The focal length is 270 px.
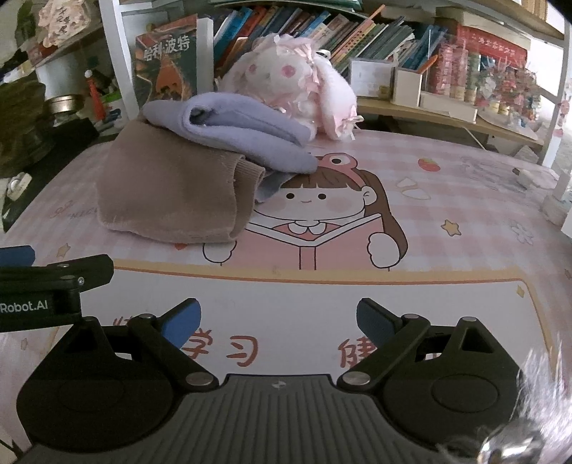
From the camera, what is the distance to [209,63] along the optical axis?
1.295 feet

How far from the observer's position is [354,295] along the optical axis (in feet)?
0.692

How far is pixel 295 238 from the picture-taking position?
0.260m

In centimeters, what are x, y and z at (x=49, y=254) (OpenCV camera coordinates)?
(-32.0, 2.3, 27.1)

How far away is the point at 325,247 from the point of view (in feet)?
0.821

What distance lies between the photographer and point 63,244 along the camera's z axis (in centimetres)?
28.4

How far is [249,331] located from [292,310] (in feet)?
0.125

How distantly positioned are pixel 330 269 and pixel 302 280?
0.091 ft

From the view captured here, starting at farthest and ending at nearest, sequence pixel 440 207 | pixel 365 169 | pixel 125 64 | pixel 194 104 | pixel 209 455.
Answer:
1. pixel 125 64
2. pixel 365 169
3. pixel 440 207
4. pixel 194 104
5. pixel 209 455

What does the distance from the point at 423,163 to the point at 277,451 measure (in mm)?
411

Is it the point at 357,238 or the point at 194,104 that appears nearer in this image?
the point at 194,104

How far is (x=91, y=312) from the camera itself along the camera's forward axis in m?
0.210

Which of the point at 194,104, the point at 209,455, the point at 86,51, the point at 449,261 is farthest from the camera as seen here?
the point at 86,51

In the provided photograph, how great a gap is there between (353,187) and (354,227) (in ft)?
0.233

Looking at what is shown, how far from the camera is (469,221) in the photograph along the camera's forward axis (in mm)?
258

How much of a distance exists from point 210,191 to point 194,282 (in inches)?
3.74

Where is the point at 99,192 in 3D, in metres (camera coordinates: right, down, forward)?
(-0.223, -0.057, 0.278)

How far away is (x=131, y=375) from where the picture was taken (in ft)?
0.170

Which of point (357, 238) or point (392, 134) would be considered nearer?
point (357, 238)

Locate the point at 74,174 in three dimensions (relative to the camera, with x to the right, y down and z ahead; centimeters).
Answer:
(-43.0, -13.6, 43.2)

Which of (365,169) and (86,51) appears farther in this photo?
(86,51)

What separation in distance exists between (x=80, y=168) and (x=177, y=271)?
0.430 metres

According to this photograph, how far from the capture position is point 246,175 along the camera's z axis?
0.827ft
